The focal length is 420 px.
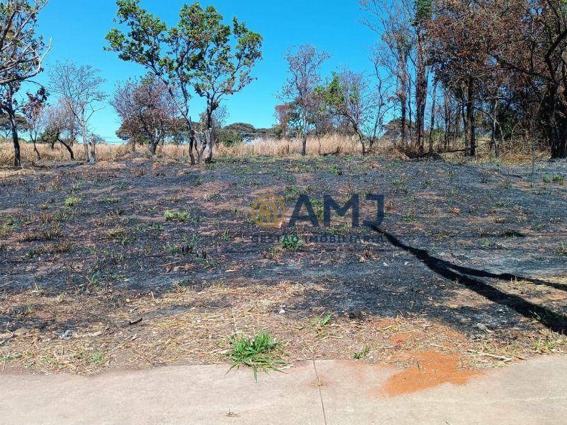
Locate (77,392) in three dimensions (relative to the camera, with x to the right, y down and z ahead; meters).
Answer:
(-1.14, 0.99, 2.38)

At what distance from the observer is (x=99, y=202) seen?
7579mm

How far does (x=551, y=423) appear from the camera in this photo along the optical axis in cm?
196

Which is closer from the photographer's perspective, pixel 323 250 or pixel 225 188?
pixel 323 250

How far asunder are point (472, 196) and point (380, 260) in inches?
152

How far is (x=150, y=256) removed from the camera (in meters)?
4.77

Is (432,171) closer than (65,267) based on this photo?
No

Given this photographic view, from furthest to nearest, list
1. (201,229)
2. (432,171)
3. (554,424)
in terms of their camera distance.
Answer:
(432,171) > (201,229) > (554,424)

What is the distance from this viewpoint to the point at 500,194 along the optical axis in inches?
300

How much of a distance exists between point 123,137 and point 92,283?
1205 inches

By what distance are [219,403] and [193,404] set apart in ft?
0.44

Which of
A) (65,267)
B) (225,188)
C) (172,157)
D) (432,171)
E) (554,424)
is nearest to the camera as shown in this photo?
(554,424)

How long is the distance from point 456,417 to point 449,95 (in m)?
21.4

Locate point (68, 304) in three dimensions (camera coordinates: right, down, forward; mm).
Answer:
(-1806, 772, 3599)

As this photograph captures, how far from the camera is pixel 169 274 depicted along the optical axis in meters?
4.29

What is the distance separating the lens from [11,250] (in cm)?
503

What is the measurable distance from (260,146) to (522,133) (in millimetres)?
12969

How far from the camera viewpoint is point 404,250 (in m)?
4.97

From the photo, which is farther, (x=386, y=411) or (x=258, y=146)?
(x=258, y=146)

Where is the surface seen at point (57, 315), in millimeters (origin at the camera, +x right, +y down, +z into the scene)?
(-1786, 814, 3392)

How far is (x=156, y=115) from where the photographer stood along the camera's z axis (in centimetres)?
2066

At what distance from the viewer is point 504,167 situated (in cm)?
1128

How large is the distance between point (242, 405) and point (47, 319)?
197 centimetres
